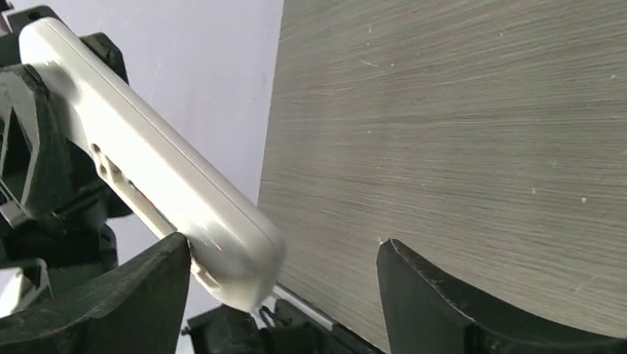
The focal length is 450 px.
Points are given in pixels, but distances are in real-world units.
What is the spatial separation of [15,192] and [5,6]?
0.13m

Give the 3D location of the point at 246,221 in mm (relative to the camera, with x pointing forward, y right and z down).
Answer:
(147, -23, 15)

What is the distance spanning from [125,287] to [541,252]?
294 millimetres

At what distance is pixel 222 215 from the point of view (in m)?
0.15

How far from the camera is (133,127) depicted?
0.501 ft

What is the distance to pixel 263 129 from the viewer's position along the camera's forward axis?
747mm

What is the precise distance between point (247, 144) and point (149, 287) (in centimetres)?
69.6

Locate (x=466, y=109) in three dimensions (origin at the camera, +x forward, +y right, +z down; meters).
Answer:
(0.381, 0.127, -0.056)

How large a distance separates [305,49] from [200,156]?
51.0 cm

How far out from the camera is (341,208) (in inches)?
20.44

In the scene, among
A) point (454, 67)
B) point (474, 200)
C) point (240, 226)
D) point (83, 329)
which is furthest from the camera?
point (454, 67)

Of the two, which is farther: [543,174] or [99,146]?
[543,174]

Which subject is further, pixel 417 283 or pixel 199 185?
pixel 199 185

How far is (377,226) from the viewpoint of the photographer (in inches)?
18.22

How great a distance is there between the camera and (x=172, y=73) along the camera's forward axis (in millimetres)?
718

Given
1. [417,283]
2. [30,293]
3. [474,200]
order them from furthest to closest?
[474,200] > [30,293] > [417,283]

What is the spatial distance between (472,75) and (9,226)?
365mm

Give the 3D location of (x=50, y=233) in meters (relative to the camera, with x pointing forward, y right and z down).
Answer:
(0.298, -0.183, 0.039)

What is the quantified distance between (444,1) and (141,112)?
0.34m

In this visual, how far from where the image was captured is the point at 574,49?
0.31 metres

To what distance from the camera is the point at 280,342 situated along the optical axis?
48.6cm

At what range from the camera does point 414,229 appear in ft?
1.36

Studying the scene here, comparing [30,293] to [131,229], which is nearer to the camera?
[30,293]
